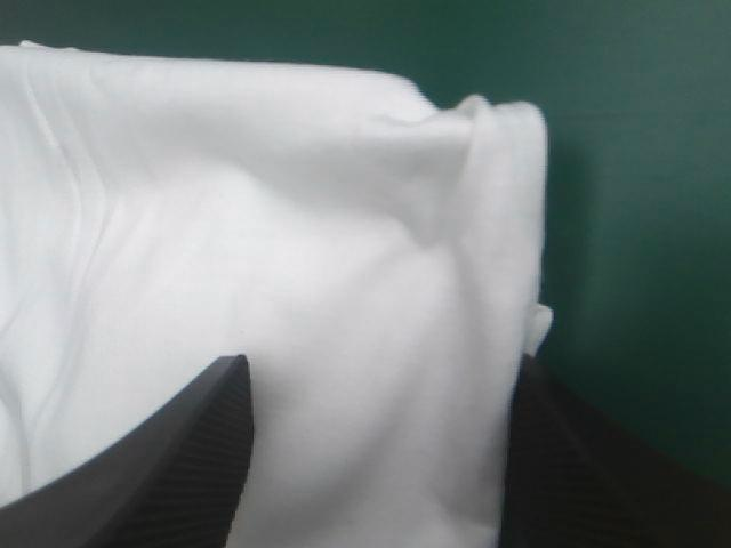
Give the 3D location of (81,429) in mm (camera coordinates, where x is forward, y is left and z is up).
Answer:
(151, 75, -48)

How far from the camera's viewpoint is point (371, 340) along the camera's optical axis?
0.123m

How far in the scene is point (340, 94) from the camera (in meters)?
0.127

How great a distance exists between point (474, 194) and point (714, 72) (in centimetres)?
4.8

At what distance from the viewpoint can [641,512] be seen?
0.065 metres

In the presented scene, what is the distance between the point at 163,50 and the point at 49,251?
0.233 feet

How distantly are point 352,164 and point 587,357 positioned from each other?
6.4 centimetres

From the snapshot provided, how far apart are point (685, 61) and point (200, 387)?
0.109m

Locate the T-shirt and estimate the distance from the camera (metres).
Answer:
(286, 230), 0.137 metres

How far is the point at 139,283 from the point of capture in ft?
0.497

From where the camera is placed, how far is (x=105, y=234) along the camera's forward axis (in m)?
0.163

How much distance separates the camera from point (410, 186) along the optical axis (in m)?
0.120

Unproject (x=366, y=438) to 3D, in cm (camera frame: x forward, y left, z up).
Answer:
(12.1, 0.0, -4.1)

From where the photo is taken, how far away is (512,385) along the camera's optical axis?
110 millimetres

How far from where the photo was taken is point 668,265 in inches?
4.29
